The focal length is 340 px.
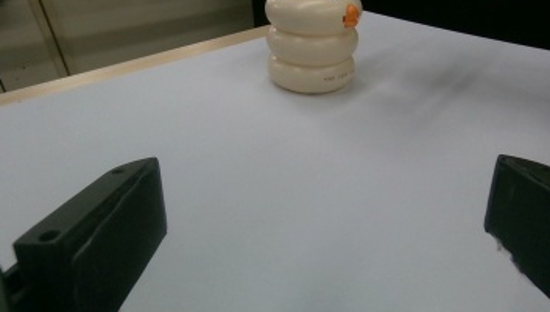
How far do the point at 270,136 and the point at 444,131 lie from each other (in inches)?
6.46

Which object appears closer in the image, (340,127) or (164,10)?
(340,127)

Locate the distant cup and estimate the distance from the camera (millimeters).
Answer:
(312,36), 334 millimeters

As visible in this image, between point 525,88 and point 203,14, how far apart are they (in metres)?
1.56

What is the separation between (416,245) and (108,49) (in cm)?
154.1

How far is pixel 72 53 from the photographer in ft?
4.42

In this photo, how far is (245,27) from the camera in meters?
1.88

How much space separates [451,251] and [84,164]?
0.902 ft

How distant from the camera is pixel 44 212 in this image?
23.5 cm

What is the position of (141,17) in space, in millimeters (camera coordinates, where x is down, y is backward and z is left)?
(-595, -1466, 576)

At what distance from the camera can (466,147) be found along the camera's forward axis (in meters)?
0.29

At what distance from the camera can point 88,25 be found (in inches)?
52.86

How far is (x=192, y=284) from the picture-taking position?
189mm

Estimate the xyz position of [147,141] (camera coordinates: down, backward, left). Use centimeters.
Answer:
(-1.3, -30.4, 11.2)

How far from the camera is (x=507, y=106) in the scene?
0.35 metres

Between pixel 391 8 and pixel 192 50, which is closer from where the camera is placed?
pixel 192 50

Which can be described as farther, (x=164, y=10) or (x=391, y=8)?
(x=164, y=10)

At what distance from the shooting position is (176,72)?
1.396 feet
